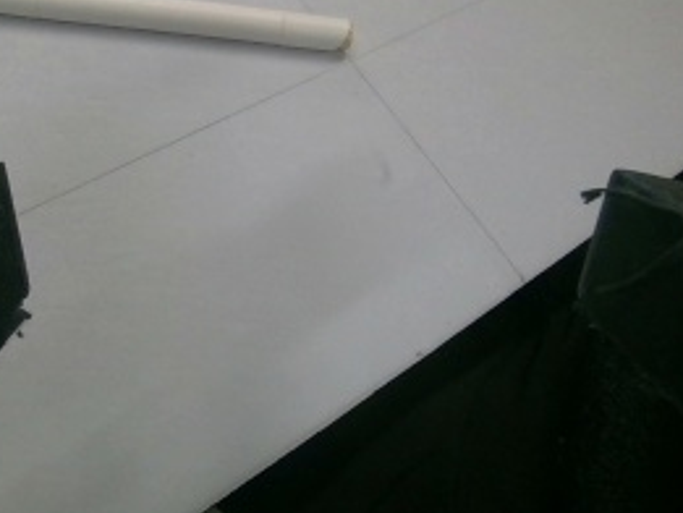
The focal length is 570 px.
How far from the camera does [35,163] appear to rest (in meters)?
0.176

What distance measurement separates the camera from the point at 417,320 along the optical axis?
7.65 inches

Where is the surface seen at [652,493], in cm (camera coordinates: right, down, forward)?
(10.9, 8.3, 21.9)

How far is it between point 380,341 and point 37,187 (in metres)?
0.123

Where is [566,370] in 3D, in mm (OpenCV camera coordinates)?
(93, 48, 254)

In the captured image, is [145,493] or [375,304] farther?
[375,304]

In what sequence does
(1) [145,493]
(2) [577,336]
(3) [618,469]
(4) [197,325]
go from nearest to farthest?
(1) [145,493] → (4) [197,325] → (3) [618,469] → (2) [577,336]

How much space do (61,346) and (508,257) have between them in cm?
15.4

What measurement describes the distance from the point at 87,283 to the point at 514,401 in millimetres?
179

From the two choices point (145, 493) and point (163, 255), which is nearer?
point (145, 493)

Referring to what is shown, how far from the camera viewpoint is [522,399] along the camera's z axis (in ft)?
0.825

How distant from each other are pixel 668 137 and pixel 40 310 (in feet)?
0.836

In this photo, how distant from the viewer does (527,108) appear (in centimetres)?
24.2

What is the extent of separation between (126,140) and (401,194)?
100 mm

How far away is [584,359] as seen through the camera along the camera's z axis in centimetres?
25.4

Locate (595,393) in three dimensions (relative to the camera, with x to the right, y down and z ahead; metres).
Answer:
(0.101, 0.055, 0.245)

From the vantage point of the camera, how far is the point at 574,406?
0.249m

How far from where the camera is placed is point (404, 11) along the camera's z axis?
0.244 metres

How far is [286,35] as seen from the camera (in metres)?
0.215

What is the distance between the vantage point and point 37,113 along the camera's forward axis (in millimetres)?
182

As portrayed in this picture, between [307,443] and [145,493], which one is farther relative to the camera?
[307,443]

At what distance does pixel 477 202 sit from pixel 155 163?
11.8cm

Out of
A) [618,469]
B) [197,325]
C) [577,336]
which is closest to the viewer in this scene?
[197,325]
